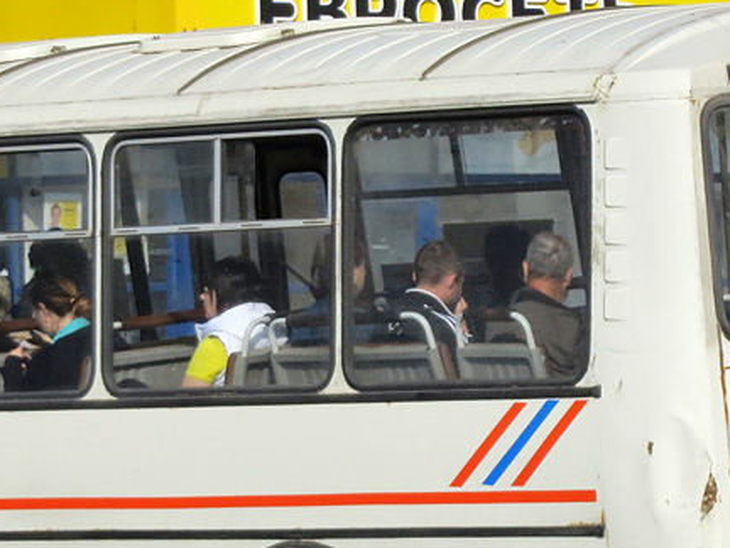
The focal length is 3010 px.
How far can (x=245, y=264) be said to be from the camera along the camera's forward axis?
10055 millimetres

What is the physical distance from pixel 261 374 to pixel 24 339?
3.33 ft

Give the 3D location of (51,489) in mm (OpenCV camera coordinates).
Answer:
(-1082, 744, 10370)

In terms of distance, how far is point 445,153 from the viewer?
966 centimetres

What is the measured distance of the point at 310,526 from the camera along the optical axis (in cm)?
980

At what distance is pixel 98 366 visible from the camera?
10.3 metres

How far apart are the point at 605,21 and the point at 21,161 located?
218 cm

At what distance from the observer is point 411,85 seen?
9712mm

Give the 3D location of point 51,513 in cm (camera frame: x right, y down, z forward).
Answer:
(-108, 83, 1038)

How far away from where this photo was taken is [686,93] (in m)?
9.15

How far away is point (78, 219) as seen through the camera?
34.3ft

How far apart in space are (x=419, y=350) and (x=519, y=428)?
511 millimetres

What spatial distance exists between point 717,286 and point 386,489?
51.4 inches

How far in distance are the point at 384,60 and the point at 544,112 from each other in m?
0.76

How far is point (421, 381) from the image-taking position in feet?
31.6

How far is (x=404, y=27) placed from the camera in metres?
10.4

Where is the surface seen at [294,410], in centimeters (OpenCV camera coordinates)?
(-23, 45, 986)

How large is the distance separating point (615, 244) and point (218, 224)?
61.4 inches
